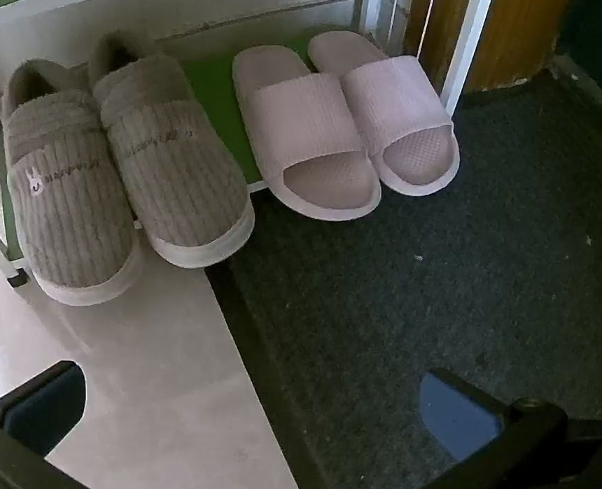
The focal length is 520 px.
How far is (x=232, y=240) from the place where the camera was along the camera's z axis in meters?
0.44

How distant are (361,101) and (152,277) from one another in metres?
0.29

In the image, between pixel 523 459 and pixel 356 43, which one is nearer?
pixel 523 459

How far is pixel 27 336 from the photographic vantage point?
1.283ft

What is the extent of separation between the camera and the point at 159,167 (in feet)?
1.39

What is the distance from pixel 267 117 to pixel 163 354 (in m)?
0.27

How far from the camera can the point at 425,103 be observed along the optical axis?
52.7 cm

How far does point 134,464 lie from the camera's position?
0.34 m

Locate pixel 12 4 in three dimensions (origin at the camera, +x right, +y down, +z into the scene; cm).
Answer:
(-17.5, -14.8, 24.7)

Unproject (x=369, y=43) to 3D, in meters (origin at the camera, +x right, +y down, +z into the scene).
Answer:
(0.089, -0.250, 0.594)

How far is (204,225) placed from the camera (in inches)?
17.12

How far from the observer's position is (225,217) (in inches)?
17.49

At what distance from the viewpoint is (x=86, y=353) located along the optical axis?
1.258 feet

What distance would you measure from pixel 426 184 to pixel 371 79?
0.15 m

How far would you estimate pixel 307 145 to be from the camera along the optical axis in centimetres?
49.6

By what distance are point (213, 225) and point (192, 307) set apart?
0.251 feet

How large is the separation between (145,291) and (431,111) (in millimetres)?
345

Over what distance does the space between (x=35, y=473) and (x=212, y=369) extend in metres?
0.33

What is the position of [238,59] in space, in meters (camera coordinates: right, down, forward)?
(-0.074, -0.225, 0.580)
